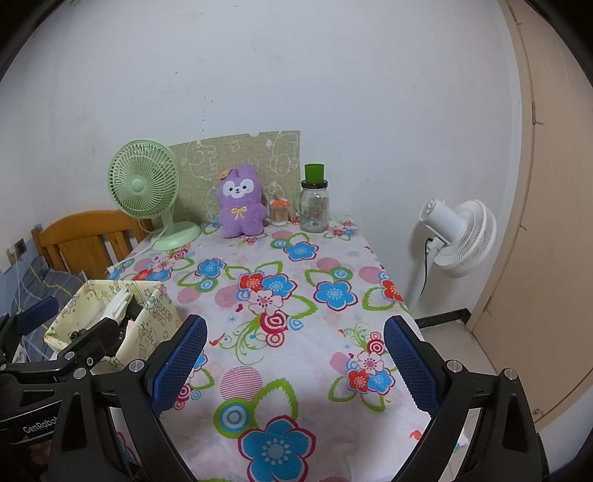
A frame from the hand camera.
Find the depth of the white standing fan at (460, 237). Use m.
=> about 0.603m
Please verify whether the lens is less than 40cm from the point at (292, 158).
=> no
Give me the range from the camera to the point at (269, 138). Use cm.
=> about 63.6cm
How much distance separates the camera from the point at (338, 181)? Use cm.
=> about 71.3cm
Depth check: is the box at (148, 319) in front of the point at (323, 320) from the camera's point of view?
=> yes
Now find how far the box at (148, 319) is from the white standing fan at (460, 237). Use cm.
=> about 82.5cm
